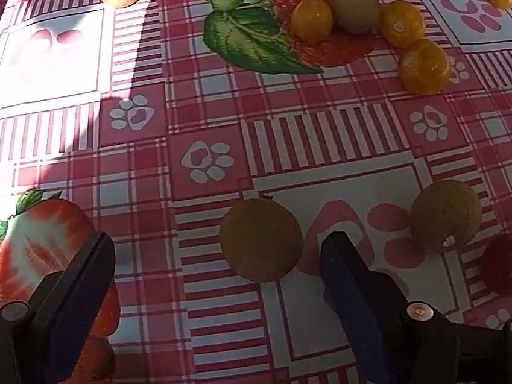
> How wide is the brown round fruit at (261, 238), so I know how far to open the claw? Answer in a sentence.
The real width of the brown round fruit at (261, 238) is roughly 1.0 inches.
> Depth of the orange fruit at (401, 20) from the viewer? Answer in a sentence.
Relative to the camera, the orange fruit at (401, 20) sits at a depth of 6.0 inches.
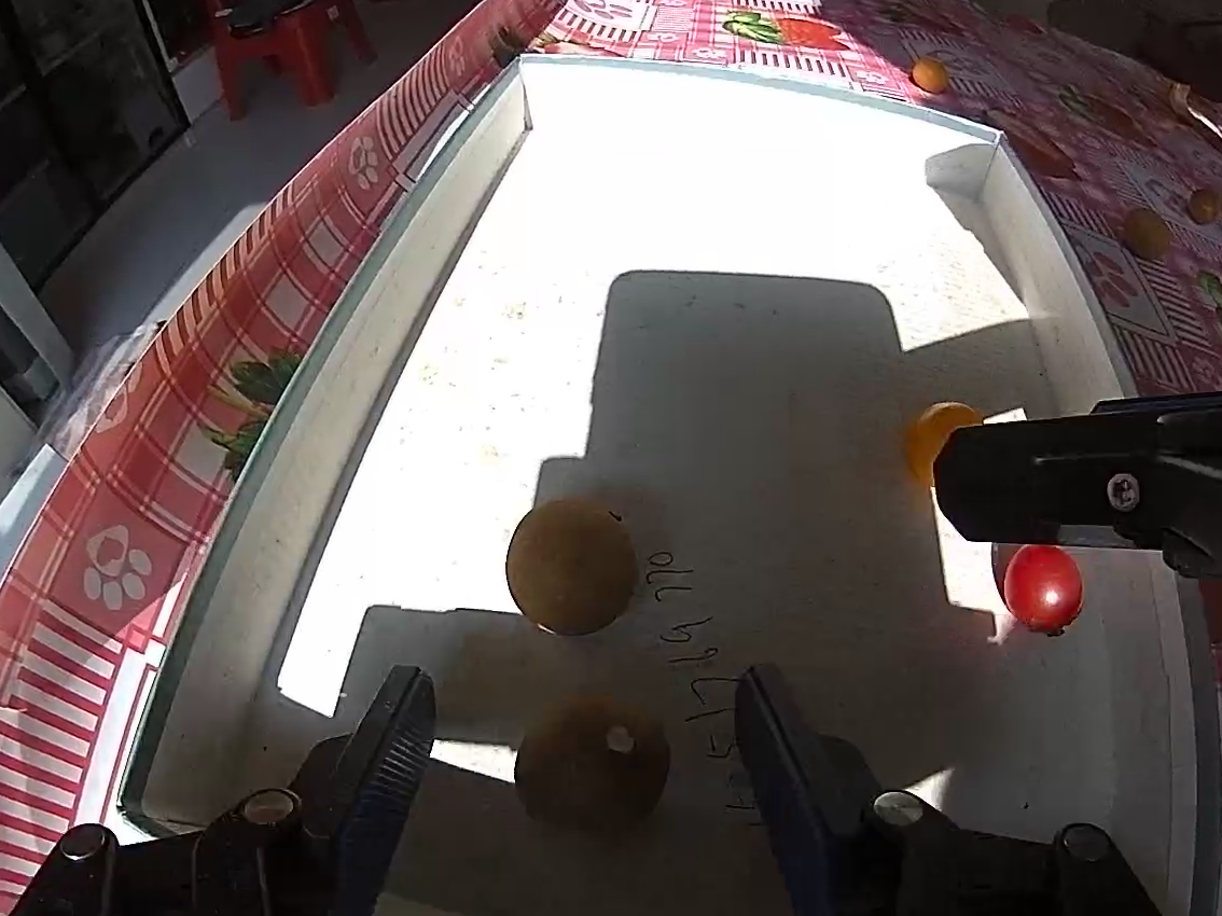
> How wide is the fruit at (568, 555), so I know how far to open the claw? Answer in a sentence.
The real width of the fruit at (568, 555) is roughly 1.0 inches.
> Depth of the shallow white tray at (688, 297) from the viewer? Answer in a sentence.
Relative to the camera, the shallow white tray at (688, 297) sits at a depth of 7.5 inches.
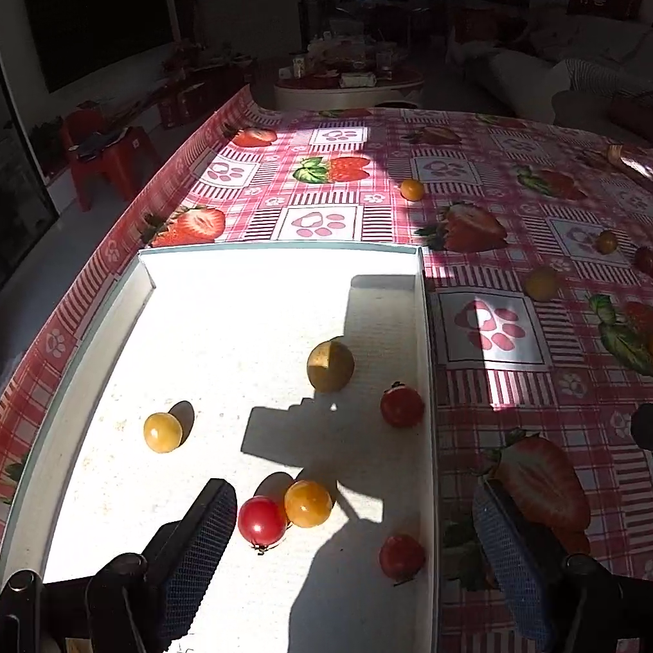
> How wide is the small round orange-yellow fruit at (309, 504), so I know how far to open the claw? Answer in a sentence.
The real width of the small round orange-yellow fruit at (309, 504) is roughly 0.8 inches.
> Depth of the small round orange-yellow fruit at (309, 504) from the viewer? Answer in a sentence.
Relative to the camera, the small round orange-yellow fruit at (309, 504) sits at a depth of 6.5 inches.
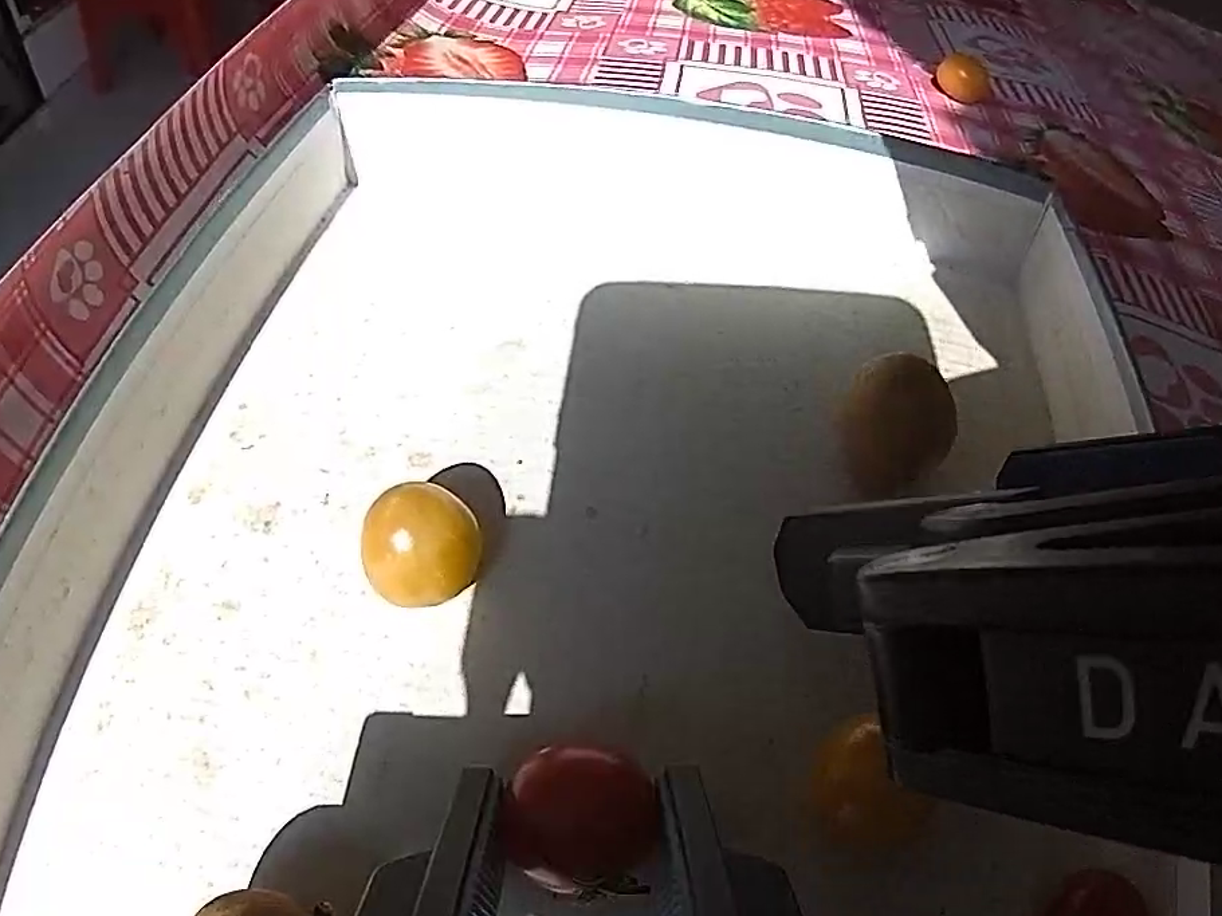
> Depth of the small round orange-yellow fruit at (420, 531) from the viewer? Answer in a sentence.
Relative to the camera, the small round orange-yellow fruit at (420, 531) sits at a depth of 5.4 inches.
